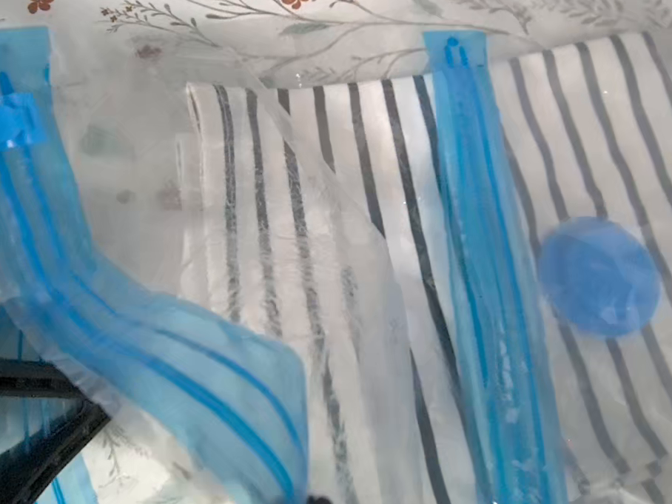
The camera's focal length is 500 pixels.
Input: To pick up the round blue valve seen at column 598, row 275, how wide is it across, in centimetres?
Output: 5.9cm
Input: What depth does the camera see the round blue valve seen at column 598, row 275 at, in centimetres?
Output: 24.4cm
